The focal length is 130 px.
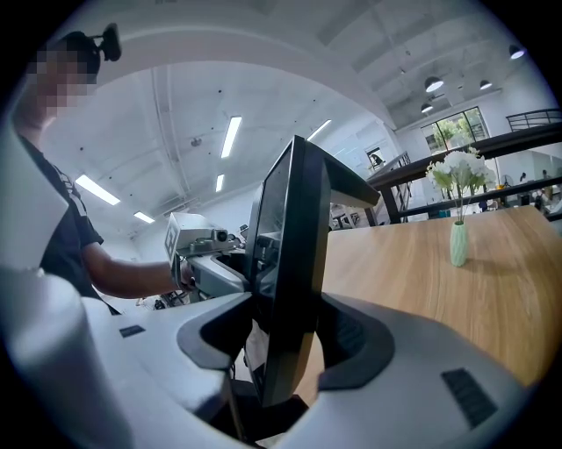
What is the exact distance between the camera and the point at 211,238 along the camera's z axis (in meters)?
0.195

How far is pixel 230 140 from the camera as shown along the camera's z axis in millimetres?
2291

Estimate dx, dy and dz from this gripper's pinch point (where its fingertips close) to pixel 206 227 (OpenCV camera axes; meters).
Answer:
(-0.114, -0.053, 0.087)

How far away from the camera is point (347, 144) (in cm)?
418.3

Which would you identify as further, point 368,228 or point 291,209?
point 368,228

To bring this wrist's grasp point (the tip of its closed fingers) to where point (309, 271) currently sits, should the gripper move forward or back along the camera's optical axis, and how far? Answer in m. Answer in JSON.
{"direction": "back", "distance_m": 0.032}

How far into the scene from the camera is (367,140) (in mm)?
3698

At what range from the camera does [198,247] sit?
167 millimetres

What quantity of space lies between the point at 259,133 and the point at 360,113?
3.578m

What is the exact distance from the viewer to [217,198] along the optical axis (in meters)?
5.035

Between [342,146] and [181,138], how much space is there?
513.8 centimetres

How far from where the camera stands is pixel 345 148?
4.289 meters

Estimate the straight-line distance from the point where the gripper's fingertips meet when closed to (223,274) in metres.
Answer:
0.050

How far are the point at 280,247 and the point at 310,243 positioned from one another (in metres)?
0.018

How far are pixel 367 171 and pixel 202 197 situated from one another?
6307mm

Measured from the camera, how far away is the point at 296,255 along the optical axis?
74 millimetres

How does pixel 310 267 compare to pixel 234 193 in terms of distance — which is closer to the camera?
pixel 310 267

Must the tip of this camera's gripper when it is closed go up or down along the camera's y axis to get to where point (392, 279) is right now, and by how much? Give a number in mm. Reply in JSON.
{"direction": "down", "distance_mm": 108}

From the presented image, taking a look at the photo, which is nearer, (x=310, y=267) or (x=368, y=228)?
(x=310, y=267)

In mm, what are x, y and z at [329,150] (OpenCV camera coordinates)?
(1863, -3075, 4677)

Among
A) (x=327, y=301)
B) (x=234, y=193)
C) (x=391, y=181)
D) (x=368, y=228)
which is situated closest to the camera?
(x=327, y=301)

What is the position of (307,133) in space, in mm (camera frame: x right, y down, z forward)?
(979, -3707, 4541)

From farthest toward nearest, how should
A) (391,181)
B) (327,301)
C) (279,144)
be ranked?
1. (279,144)
2. (391,181)
3. (327,301)

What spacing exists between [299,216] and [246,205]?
569.3 cm

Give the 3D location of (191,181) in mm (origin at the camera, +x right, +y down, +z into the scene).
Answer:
(-3202, -1629, 3974)

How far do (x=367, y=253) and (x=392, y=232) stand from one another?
187 millimetres

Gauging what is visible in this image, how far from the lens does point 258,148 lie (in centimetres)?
441.5
